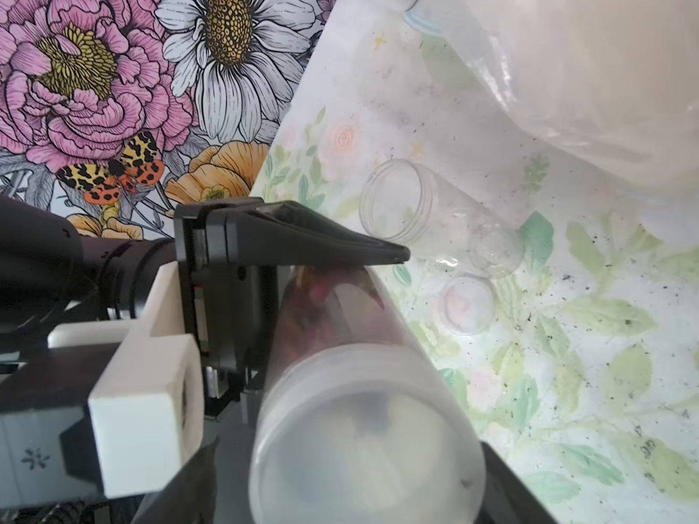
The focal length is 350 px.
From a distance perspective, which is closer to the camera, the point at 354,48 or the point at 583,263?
the point at 583,263

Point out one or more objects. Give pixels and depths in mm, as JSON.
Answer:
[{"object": "empty jar", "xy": [395, 203], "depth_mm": 226}, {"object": "loose lid", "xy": [465, 303], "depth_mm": 369}]

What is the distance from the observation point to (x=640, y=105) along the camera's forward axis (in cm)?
10.5

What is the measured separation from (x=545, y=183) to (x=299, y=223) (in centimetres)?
27.1

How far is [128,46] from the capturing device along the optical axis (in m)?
0.49

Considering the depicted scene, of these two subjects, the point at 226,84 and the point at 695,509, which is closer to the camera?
the point at 695,509

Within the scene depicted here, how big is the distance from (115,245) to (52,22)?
45.4 centimetres

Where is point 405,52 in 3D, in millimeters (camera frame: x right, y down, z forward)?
(73, -256, 464)

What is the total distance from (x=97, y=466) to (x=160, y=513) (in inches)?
1.10

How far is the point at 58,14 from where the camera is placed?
0.44 metres

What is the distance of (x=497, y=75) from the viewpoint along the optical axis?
0.459 ft

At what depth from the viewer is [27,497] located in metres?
0.08

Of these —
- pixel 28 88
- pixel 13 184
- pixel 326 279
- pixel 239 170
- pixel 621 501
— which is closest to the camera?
pixel 326 279

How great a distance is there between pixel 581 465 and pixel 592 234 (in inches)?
6.87

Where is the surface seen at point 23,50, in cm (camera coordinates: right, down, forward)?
(-41.9, -25.4, 44.0)

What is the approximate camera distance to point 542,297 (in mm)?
323

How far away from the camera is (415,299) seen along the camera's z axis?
409 mm

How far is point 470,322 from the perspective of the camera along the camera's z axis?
1.194 ft
